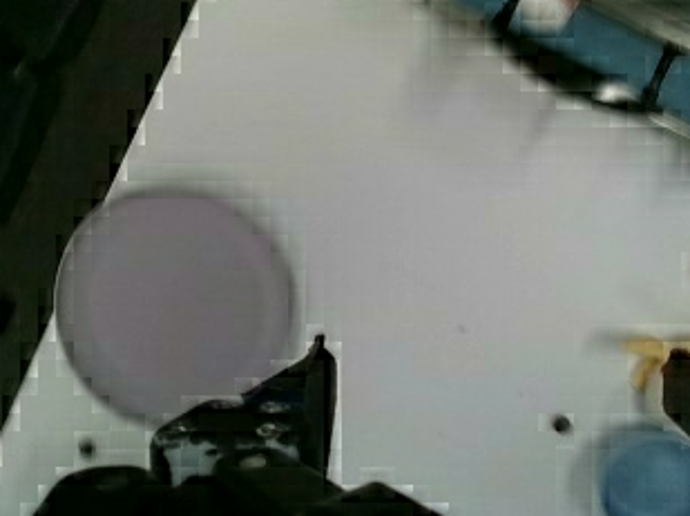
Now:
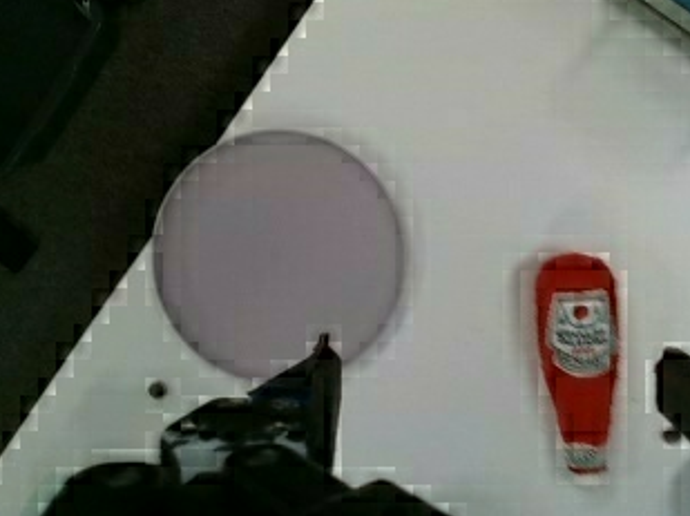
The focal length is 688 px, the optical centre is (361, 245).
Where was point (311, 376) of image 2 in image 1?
on the gripper
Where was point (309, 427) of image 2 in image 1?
on the gripper
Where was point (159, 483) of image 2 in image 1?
on the gripper
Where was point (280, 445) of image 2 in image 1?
on the gripper
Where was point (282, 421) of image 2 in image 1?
on the gripper
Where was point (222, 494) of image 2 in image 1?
on the gripper
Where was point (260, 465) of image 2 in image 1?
on the gripper
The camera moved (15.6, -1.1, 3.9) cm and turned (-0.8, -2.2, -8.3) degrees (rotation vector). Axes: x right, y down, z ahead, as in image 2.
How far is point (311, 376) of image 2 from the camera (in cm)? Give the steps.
In image 1: it moves with the camera, so can't triangulate
Depth ≈ 13.4 cm
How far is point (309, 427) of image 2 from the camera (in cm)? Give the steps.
In image 1: it moves with the camera, so can't triangulate
Depth ≈ 11.4 cm
